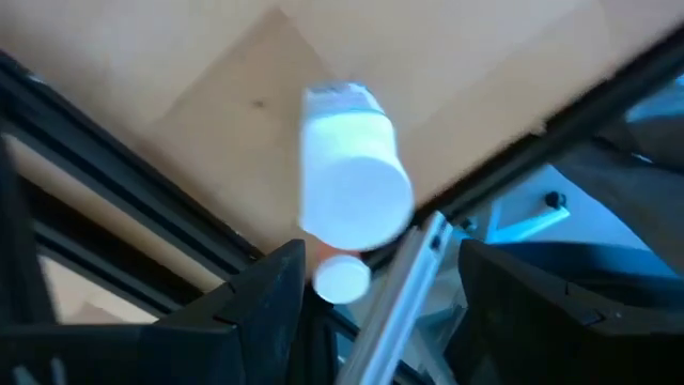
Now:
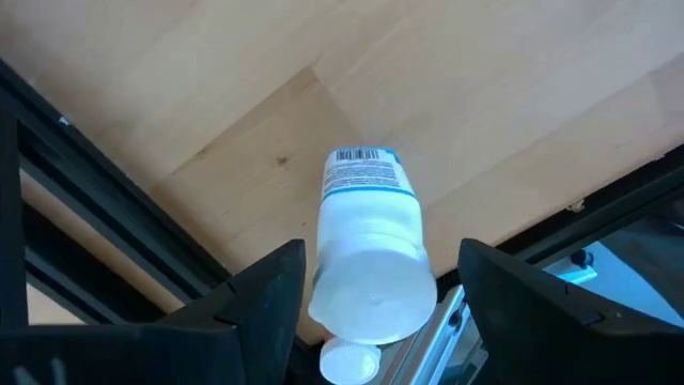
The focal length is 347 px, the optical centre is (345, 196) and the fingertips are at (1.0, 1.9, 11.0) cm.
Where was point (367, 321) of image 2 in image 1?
[352, 227]
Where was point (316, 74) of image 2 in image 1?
[284, 12]
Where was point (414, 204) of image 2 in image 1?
[386, 123]
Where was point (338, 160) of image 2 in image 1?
[312, 95]
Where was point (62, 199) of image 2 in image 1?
[53, 160]
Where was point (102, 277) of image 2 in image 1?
[104, 238]
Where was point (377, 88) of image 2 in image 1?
[343, 22]
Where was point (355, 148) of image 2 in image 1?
[327, 84]
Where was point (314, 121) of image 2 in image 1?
[286, 61]
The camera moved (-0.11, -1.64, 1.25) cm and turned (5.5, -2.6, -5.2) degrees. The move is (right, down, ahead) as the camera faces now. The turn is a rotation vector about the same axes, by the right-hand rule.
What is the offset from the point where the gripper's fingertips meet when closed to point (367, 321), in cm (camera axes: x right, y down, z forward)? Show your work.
Same point in image 1: (352, 227)
Lens distortion: small
With the camera's turn undone = (352, 227) rotated by (-5.5, 2.6, 5.2) degrees = (364, 262)
Shift in y = 262 - 321 = -59 px
Pixels from centre = 262 - 196 = 66 px
Depth = (focal length · move down - pixels from centre · move ahead) / shift = (347 · (-1.64) - 66 · 1.25) / (-59) = (-569.08 - 82.5) / (-59) = -651.58 / (-59) = 11.0 cm
Right of the camera = (x - centre x) · depth / focal length = (367 - 345) · 11.0 / 347 = 0.7 cm
Down from the camera = (y - centre y) · depth / focal length = (321 - 196) · 11.0 / 347 = 4.0 cm
From the fingertips = (right, down, depth) - fingertips = (0.7, 4.0, 11.0) - (1.0, 1.9, 11.0) = (-0.3, 2.1, 0.0) cm
Between the fingers? no
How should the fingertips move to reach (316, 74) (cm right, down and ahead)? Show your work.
Same point in image 1: (284, 12)
Lens distortion: small
With the camera's turn undone = (284, 12) rotated by (-5.5, 2.6, 5.2) degrees = (317, 50)
Shift in y = 50 - 74 = -24 px
Pixels from centre = 50 - 196 = -146 px
Depth = (focal length · move down - pixels from centre · move ahead) / shift = (347 · (-1.64) - (-146) · 1.25) / (-24) = (-569.08 - (-182.5)) / (-24) = -386.58 / (-24) = 16.1 cm
Right of the camera = (x - centre x) · depth / focal length = (316 - 345) · 16.1 / 347 = -1.3 cm
Down from the camera = (y - centre y) · depth / focal length = (74 - 196) · 16.1 / 347 = -5.7 cm
From the fingertips = (right, down, depth) - fingertips = (-1.3, -5.7, 16.1) - (1.0, 1.9, 11.0) = (-2.3, -7.6, 5.1) cm
Between the fingers? no
